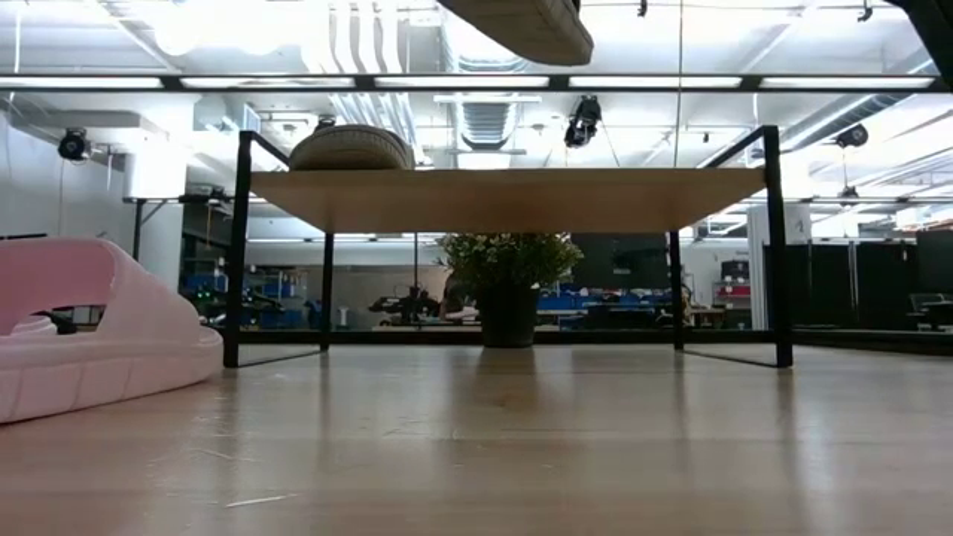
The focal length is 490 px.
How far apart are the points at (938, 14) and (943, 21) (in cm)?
0.7
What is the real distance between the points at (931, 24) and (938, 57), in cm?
2.9
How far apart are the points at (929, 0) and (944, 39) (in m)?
0.04
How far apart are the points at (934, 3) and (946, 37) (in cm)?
3.0
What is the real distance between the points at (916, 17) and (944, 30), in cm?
3.4
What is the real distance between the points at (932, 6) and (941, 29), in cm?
2.0
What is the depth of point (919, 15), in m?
0.42
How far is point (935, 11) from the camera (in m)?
0.41
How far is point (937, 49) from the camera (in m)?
0.42
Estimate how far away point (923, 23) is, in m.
0.42
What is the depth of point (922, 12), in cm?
41.9
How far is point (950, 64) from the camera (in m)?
0.41
